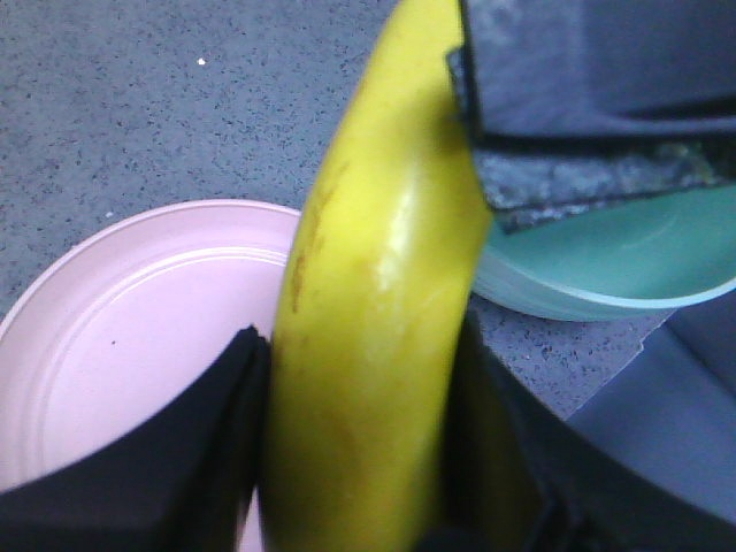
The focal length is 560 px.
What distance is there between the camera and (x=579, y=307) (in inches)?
9.00

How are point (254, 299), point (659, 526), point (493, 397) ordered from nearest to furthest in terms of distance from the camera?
point (659, 526), point (493, 397), point (254, 299)

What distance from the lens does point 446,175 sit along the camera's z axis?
10.5cm

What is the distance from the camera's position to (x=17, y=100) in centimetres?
32.6

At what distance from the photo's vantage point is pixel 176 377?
0.267m

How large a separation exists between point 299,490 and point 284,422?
0.013 meters

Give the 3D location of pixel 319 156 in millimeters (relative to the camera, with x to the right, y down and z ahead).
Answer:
(-30, -57, 343)

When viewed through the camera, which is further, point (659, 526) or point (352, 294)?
point (352, 294)

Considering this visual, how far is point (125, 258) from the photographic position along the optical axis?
0.277 meters

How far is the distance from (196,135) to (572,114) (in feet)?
0.975

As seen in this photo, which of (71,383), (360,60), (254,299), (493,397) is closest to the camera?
(493,397)

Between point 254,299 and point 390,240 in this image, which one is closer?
point 390,240

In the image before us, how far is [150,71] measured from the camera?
35.1cm

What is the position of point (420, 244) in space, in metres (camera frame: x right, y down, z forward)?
(0.009, -0.001, 0.103)

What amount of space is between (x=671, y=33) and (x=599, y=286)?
257 millimetres

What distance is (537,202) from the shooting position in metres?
0.081

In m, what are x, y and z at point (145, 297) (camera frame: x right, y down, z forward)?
(-0.110, 0.023, 0.280)

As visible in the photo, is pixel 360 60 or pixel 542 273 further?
pixel 360 60

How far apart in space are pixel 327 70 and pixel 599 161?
0.322m

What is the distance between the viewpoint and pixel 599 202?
8.0cm

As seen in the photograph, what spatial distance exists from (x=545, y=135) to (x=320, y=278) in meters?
0.048

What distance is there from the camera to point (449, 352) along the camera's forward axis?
0.359 feet

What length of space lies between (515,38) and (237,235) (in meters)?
0.239
